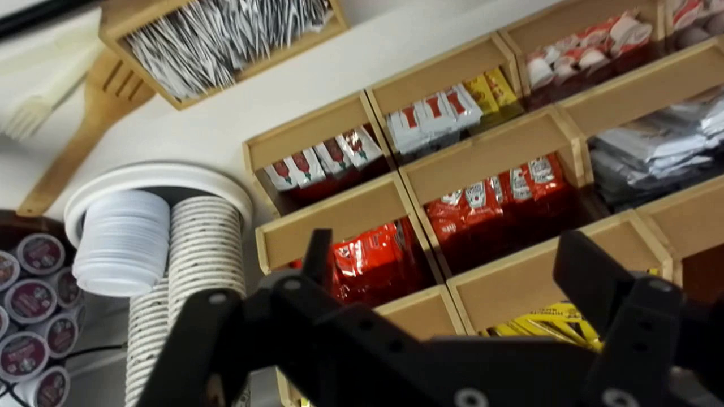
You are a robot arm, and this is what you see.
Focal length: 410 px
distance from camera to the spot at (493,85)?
roughly 47.7 cm
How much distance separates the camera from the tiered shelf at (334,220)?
roughly 43.4 cm
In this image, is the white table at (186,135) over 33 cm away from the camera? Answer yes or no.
yes
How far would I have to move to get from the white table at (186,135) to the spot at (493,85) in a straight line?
roughly 36.2 cm
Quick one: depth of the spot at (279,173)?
roughly 54.0 cm
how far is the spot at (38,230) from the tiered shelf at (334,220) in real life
roughly 37.9 cm
